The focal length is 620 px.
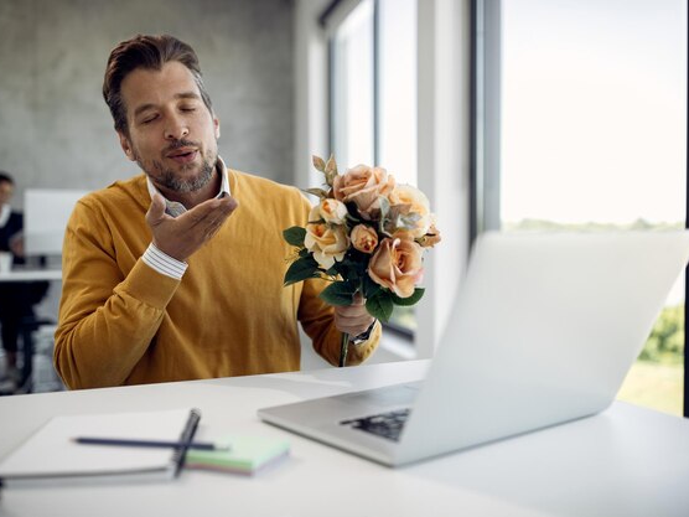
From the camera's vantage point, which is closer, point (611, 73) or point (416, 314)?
point (611, 73)

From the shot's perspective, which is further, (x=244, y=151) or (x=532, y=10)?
(x=244, y=151)

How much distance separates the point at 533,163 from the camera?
251cm

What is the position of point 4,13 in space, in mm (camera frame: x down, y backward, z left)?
(-1981, -4940, 2746)

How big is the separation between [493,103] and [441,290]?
2.88 feet

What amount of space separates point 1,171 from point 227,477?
5.18 meters

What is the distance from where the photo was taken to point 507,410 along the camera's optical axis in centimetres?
68

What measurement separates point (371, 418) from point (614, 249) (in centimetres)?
33

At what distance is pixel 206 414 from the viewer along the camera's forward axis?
0.80m

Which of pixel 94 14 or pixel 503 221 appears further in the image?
pixel 94 14

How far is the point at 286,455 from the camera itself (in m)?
0.66

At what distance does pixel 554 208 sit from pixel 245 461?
6.60 ft

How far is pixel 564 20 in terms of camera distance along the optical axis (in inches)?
90.4

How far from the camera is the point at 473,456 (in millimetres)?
675

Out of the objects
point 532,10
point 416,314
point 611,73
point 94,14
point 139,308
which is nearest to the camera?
point 139,308

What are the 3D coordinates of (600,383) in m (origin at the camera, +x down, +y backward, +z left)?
(0.16, -0.78, -0.32)

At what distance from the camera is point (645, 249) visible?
0.67 m

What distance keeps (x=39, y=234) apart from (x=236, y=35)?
8.23ft

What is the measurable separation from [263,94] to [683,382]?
4.59 metres

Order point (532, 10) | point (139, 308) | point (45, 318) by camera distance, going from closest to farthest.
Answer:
point (139, 308) → point (532, 10) → point (45, 318)

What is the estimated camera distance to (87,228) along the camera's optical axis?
1.31 metres

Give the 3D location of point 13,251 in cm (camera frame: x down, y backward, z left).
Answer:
(-6, -463, 250)

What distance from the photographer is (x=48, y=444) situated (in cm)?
64
